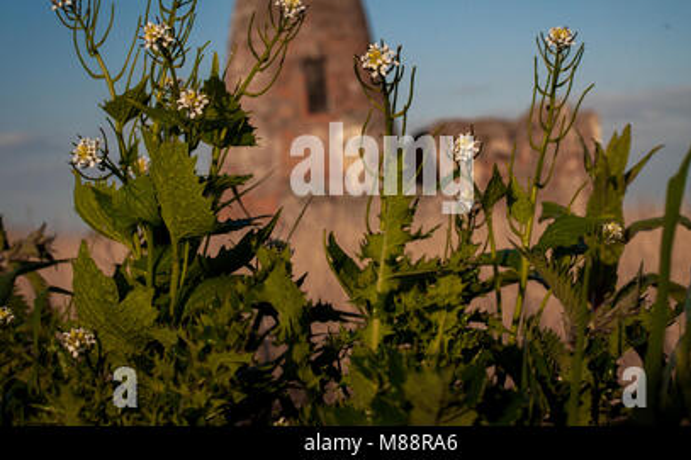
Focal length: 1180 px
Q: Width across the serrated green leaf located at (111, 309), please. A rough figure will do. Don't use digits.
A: Five centimetres
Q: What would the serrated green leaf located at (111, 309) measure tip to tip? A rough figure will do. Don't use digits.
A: Eight centimetres
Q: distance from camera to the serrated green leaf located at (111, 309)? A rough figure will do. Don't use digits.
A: Eighty-two centimetres
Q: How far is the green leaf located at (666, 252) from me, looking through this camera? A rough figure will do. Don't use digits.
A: Sixty-five centimetres
